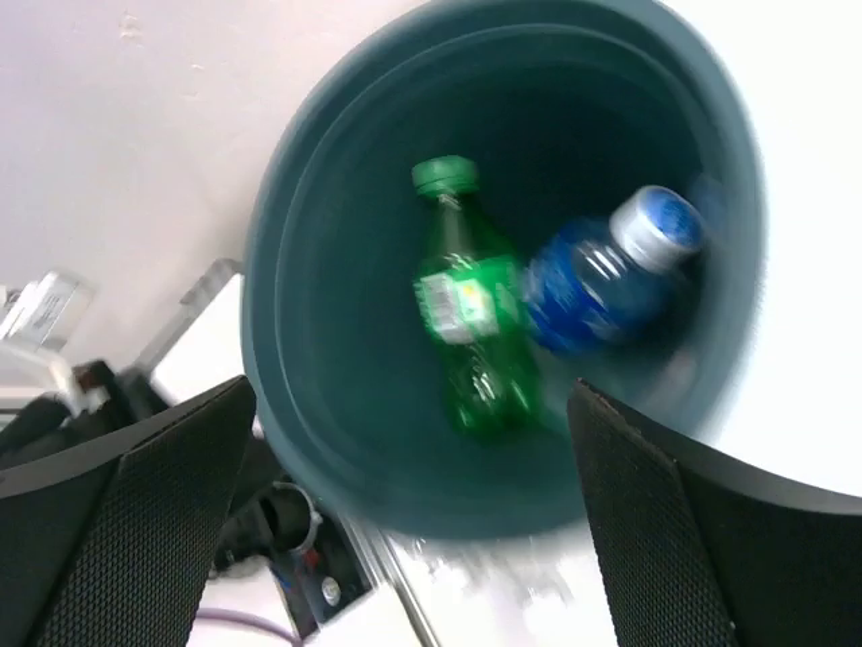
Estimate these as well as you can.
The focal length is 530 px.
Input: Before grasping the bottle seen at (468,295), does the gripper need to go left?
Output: no
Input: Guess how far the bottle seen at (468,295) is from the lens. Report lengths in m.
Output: 0.288
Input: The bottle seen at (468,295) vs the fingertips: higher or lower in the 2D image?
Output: higher
